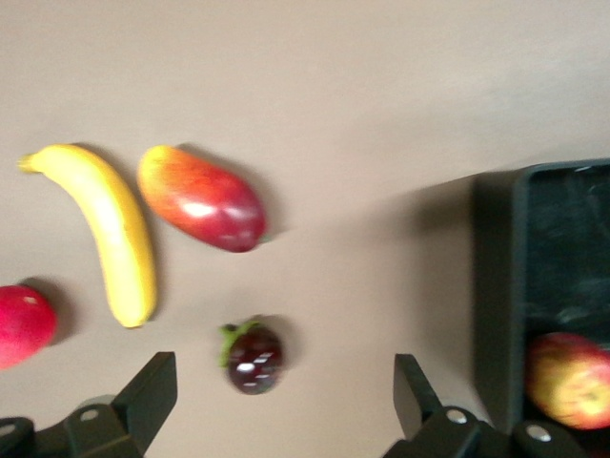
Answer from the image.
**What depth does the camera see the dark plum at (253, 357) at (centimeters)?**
That's 32.4cm.

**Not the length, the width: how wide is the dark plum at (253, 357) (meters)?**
Approximately 0.060m.

